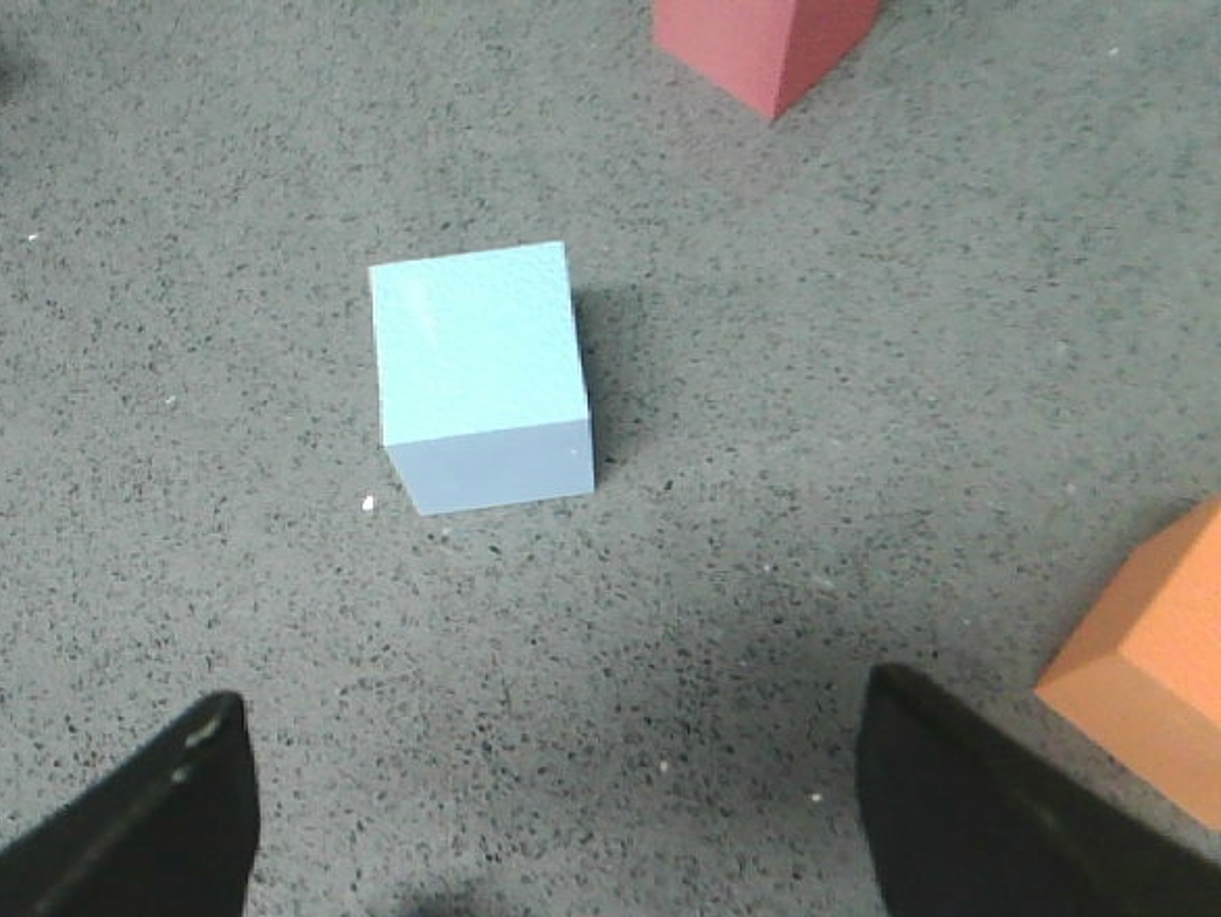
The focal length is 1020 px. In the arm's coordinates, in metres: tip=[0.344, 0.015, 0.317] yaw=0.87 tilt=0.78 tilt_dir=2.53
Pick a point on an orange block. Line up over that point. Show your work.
Orange block: at (1134, 678)
Going straight down, the gripper lands at: (633, 867)
Offset right in the image: about 0.128 m
Offset up in the image: about 0.039 m
Image right, in the arm's axes = (cos(yaw), sin(yaw)) = (cos(0.87), sin(0.87)) = (0.645, 0.764)
Image up, in the arm's axes = (-sin(yaw), cos(yaw)) = (-0.764, 0.645)
Move = offset right * image right + offset up * image up = 0.128 * (0.645, 0.764) + 0.039 * (-0.764, 0.645) = (0.053, 0.123) m
Target = tip + move = (0.344, 0.015) + (0.053, 0.123) = (0.397, 0.138) m
Distance to move = sqrt(0.053^2 + 0.123^2) = 0.134 m
Lined up before moving (within 0.02 m)? 0.134 >= 0.02, so no
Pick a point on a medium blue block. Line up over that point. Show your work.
Medium blue block: at (482, 390)
Going straight down, the gripper lands at: (633, 867)
Offset right in the image: about -0.036 m
Offset up in the image: about 0.124 m
Image right, in the arm's axes = (cos(yaw), sin(yaw)) = (cos(0.87), sin(0.87)) = (0.645, 0.764)
Image up, in the arm's axes = (-sin(yaw), cos(yaw)) = (-0.764, 0.645)
Move = offset right * image right + offset up * image up = -0.036 * (0.645, 0.764) + 0.124 * (-0.764, 0.645) = (-0.118, 0.052) m
Target = tip + move = (0.344, 0.015) + (-0.118, 0.052) = (0.226, 0.067) m
Distance to move = sqrt((-0.118)^2 + 0.052^2) = 0.129 m
Lined up before moving (within 0.02 m)? 0.129 >= 0.02, so no
